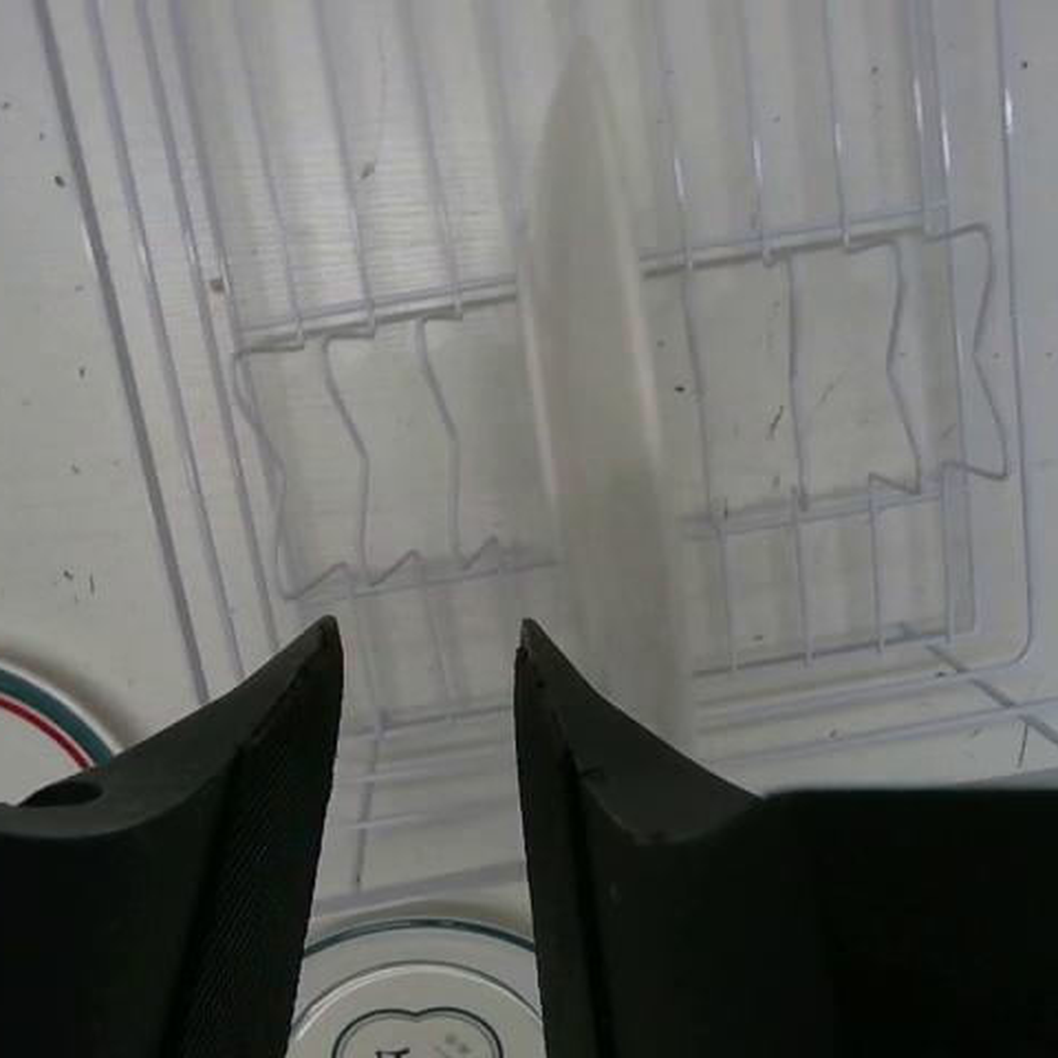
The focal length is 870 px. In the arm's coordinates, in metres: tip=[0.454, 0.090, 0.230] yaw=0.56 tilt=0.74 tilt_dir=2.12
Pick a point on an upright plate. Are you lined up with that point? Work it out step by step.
Upright plate: at (598, 397)
Where the gripper would land, going straight down: (444, 507)
Gap right in the image ≈ 0.063 m
Gap up in the image ≈ 0.046 m
Image right, in the arm's axes = (cos(yaw), sin(yaw)) = (cos(0.56), sin(0.56)) = (0.847, 0.531)
Image up, in the arm's axes = (-sin(yaw), cos(yaw)) = (-0.531, 0.847)
Move = gap right × image right + gap up × image up = 0.063 × (0.847, 0.531) + 0.046 × (-0.531, 0.847) = (0.029, 0.072) m
New position = tip + move = (0.454, 0.090) + (0.029, 0.072) = (0.483, 0.162) m
Distance to move = √(0.029² + 0.072²) = 0.078 m
Lined up (within 0.02 m)? 0.078 ≥ 0.02, so no
